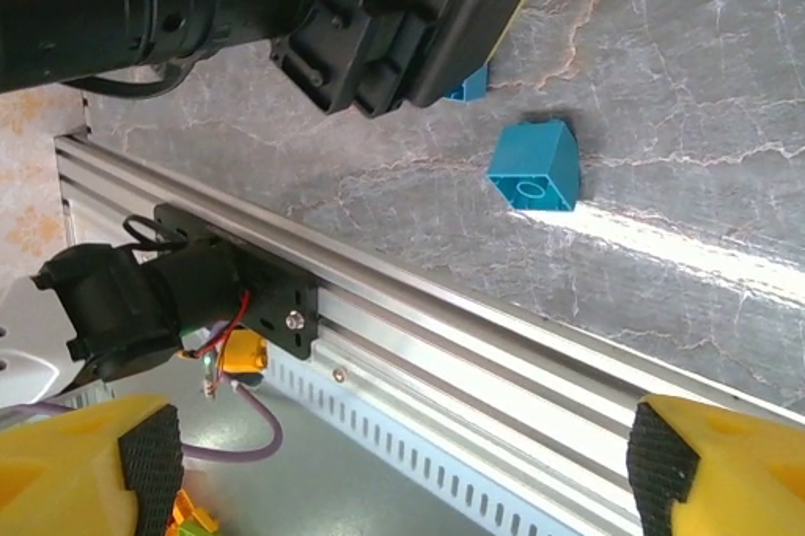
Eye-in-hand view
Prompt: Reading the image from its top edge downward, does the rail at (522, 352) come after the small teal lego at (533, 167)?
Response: yes

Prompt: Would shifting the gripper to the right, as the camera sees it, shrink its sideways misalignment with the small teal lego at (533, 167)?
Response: yes

